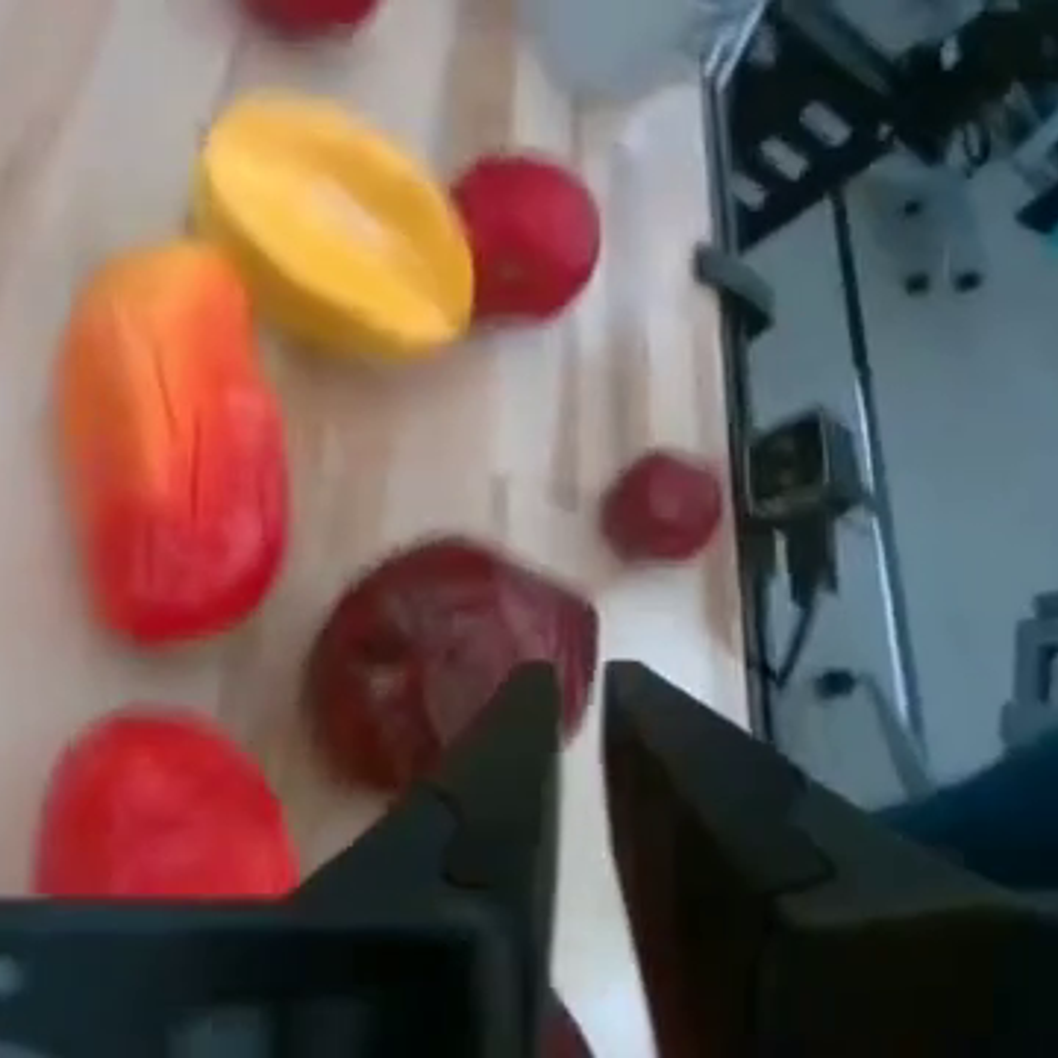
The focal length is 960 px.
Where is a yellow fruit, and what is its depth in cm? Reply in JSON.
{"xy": [327, 210], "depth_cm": 30.2}
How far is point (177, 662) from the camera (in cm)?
27.3
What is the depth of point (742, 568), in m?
0.45
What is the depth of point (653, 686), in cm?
9.8
